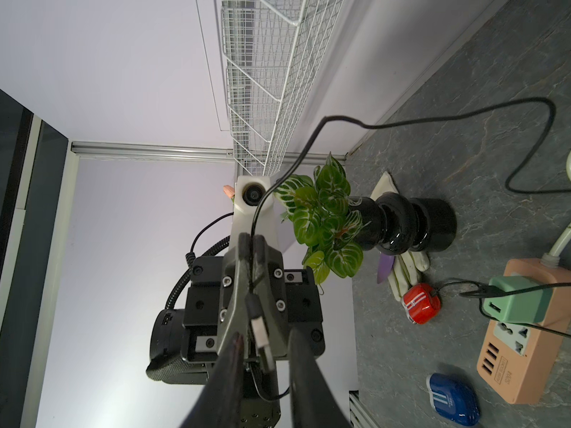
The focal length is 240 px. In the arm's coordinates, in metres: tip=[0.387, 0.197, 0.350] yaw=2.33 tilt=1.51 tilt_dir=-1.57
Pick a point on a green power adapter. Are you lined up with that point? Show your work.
Green power adapter: pixel (516, 308)
Going straight down, the gripper lands: right of the image
Offset right in the image ≈ -0.137 m
Offset up in the image ≈ 0.003 m
Image right, in the arm's axes = (cos(yaw), sin(yaw)) = (cos(2.33), sin(2.33)) = (-0.688, 0.725)
Image up, in the arm's axes = (-sin(yaw), cos(yaw)) = (-0.725, -0.688)
Move = offset right × image right + offset up × image up = -0.137 × (-0.688, 0.725) + 0.003 × (-0.725, -0.688) = (0.092, -0.101) m
Target = tip + move = (0.387, 0.197) + (0.092, -0.101) = (0.479, 0.096) m
Length of the move = √(0.092² + (-0.101)²) = 0.137 m
Lined up (within 0.02 m)? 0.137 ≥ 0.02, so no
